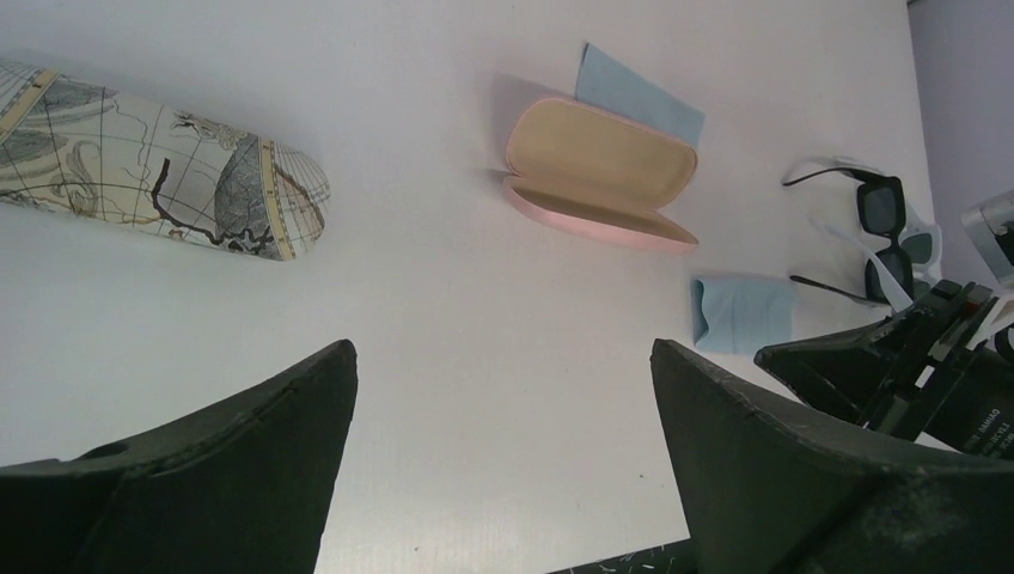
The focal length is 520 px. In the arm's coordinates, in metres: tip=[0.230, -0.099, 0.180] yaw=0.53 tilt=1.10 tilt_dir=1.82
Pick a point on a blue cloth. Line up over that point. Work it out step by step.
Blue cloth: at (614, 89)
Where the gripper would land: (363, 360)
Offset right in the image ≈ 0.195 m
Offset up in the image ≈ 0.224 m
Image right, in the arm's axes = (cos(yaw), sin(yaw)) = (cos(0.53), sin(0.53)) = (0.863, 0.506)
Image up, in the arm's axes = (-sin(yaw), cos(yaw)) = (-0.506, 0.863)
Move = offset right × image right + offset up × image up = 0.195 × (0.863, 0.506) + 0.224 × (-0.506, 0.863) = (0.055, 0.292) m
Target = tip + move = (0.230, -0.099) + (0.055, 0.292) = (0.285, 0.193) m
Length of the move = √(0.055² + 0.292²) = 0.297 m
Lined up before moving (within 0.02 m)? 0.297 ≥ 0.02, so no
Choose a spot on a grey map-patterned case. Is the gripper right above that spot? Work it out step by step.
Grey map-patterned case: at (114, 158)
Where the gripper would land: (363, 360)
Offset right in the image ≈ -0.121 m
Offset up in the image ≈ 0.086 m
Image right, in the arm's axes = (cos(yaw), sin(yaw)) = (cos(0.53), sin(0.53)) = (0.863, 0.506)
Image up, in the arm's axes = (-sin(yaw), cos(yaw)) = (-0.506, 0.863)
Move = offset right × image right + offset up × image up = -0.121 × (0.863, 0.506) + 0.086 × (-0.506, 0.863) = (-0.148, 0.013) m
Target = tip + move = (0.230, -0.099) + (-0.148, 0.013) = (0.082, -0.086) m
Length of the move = √((-0.148)² + 0.013²) = 0.149 m
Lined up (within 0.02 m)? 0.149 ≥ 0.02, so no
